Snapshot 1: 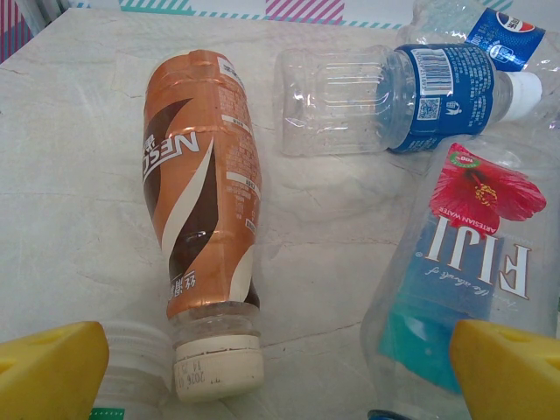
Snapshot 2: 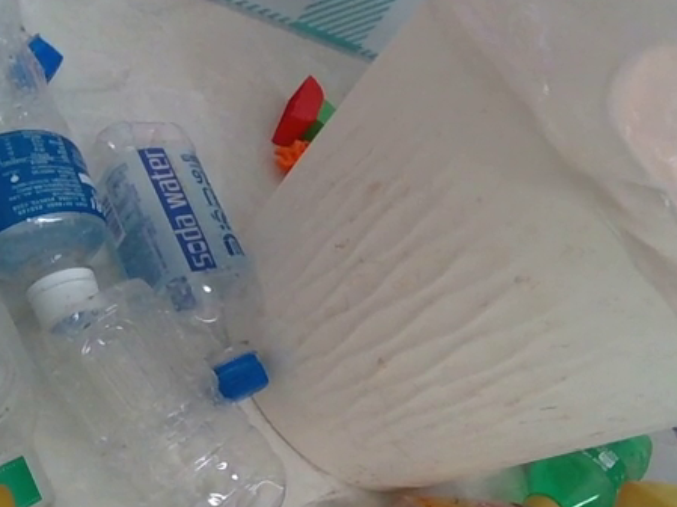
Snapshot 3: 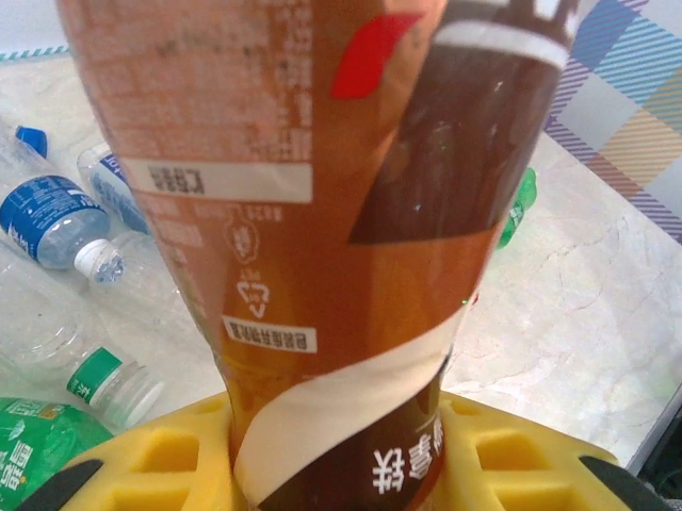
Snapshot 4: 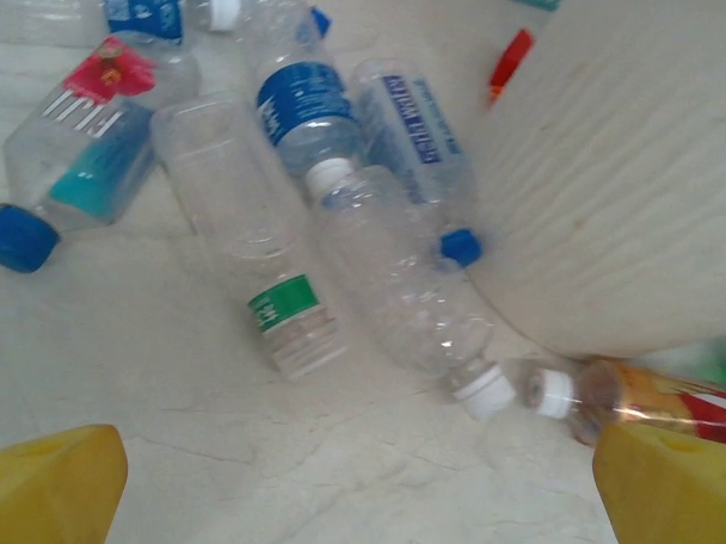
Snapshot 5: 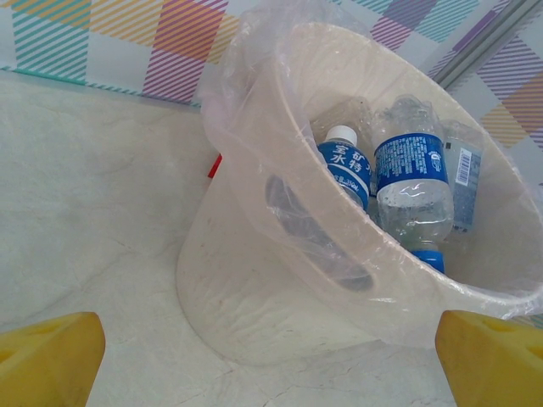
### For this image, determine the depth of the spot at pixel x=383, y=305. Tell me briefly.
19.3 cm from the camera.

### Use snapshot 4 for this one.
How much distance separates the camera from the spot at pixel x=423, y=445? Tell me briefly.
It's 28.3 cm away.

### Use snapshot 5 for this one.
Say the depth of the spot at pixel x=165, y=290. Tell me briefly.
The spot at pixel x=165, y=290 sits about 39.9 cm away.

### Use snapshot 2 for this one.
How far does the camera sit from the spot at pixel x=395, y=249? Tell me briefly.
24.6 cm, roughly.

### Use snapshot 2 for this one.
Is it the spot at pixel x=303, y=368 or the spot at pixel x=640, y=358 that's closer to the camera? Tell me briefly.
The spot at pixel x=640, y=358 is in front.

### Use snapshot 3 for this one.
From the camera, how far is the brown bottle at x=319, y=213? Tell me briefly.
Depth: 4.5 cm.

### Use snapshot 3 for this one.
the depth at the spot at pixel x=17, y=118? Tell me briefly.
Close to 43.2 cm.

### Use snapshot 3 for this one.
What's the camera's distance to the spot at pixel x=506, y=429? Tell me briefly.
Estimated at 7.0 cm.

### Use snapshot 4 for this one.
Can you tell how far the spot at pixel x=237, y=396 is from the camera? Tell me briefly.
26.0 cm, roughly.

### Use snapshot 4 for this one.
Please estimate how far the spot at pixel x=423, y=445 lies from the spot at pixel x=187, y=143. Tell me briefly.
About 22.1 cm, straight-line.

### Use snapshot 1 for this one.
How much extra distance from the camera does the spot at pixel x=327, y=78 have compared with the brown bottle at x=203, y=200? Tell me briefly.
Close to 4.9 cm.

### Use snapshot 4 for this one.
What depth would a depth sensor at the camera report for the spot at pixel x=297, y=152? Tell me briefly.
Approximately 30.0 cm.

